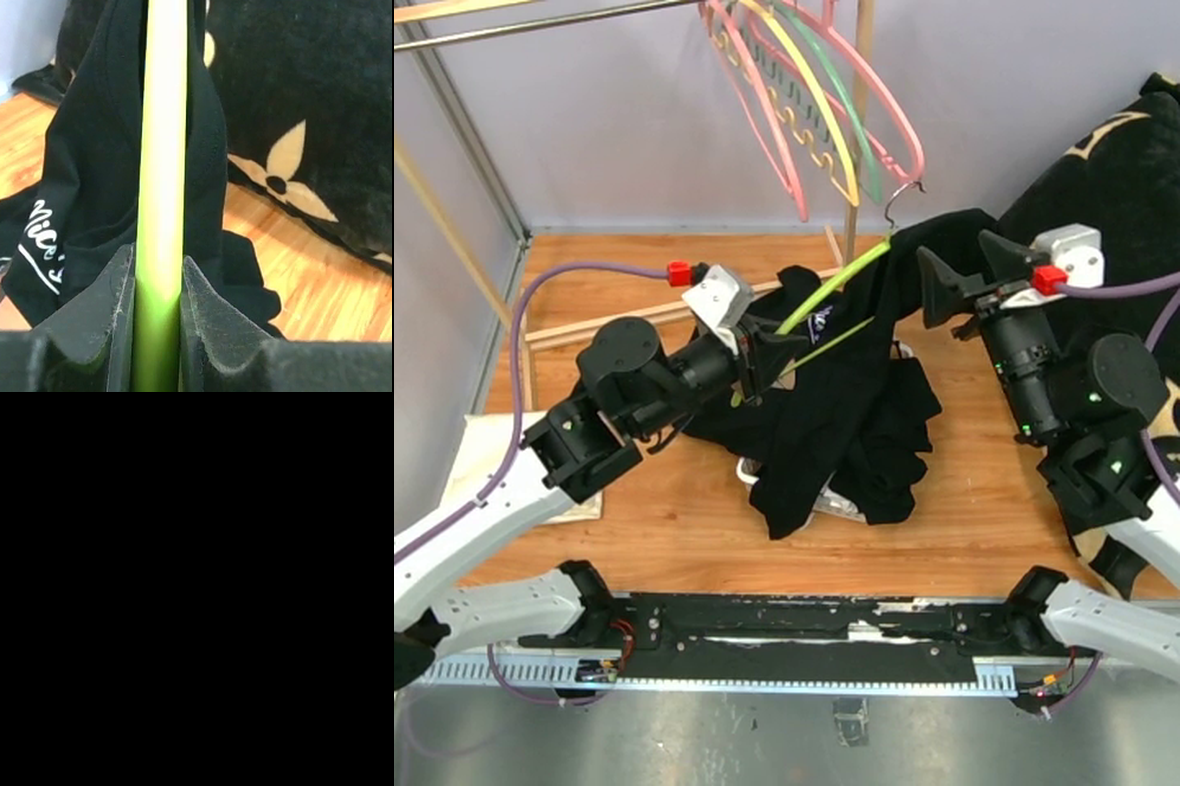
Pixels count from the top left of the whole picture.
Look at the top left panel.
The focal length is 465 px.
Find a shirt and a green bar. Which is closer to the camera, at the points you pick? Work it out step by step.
Shirt: pixel (84, 182), depth ≈ 24.1 cm
Green bar: pixel (164, 153), depth ≈ 12.2 cm
Comparison: 12.2 < 24.1
Closer: green bar
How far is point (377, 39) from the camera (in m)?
0.459
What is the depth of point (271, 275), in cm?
59.0
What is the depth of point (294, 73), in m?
0.495
